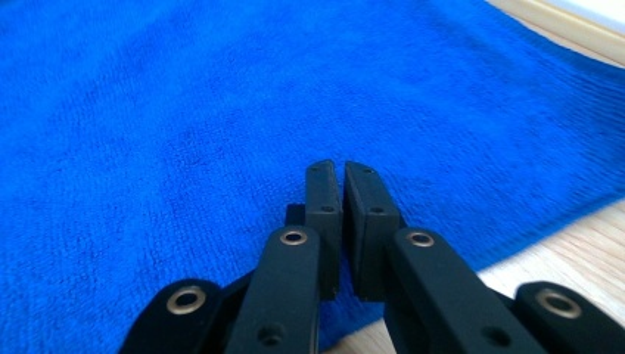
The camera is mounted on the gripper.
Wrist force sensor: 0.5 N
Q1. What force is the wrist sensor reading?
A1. 0.5 N

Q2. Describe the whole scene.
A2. A bright blue towel with a soft, fuzzy texture lies spread over a pale wood-grain surface. The black fingers of a gripper reach in from the bottom edge, with their tips close together over the towel. A beige edge or rail shows in the top right corner.

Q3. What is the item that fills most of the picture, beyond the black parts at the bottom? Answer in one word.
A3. Towel

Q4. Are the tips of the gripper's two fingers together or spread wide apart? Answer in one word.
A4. Together

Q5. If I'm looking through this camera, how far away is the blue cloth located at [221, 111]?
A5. About 14.1 cm.

